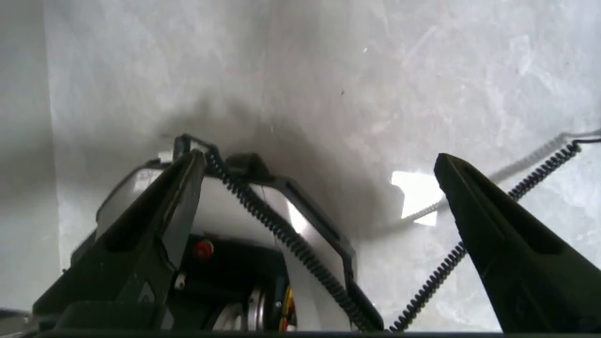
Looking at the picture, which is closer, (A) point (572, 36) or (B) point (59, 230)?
(A) point (572, 36)

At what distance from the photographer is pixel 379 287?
73.3 cm

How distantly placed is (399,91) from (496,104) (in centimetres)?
17.7

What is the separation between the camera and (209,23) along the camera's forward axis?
2.204ft

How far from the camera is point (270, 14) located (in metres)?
0.64

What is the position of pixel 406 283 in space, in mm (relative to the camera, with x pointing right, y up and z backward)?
(248, -265, -715)

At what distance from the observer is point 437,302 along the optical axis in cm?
67.9

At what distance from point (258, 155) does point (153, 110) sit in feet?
0.93

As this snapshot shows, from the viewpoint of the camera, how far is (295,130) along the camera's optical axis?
665 mm

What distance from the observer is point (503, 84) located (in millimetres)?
561

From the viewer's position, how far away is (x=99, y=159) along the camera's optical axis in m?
0.81

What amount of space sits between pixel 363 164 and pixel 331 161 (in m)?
0.07

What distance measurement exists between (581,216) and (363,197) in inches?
16.15

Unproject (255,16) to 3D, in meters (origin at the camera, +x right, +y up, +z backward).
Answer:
(-0.092, 0.322, -0.644)

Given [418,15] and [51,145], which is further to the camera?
[51,145]

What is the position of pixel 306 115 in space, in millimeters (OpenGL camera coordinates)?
(15, 113, -651)

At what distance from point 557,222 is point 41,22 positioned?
1.21 metres

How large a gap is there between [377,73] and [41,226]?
931 mm

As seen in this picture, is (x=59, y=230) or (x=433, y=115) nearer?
(x=433, y=115)

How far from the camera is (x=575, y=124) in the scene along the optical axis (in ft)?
1.82

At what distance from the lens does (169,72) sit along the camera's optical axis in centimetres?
71.3
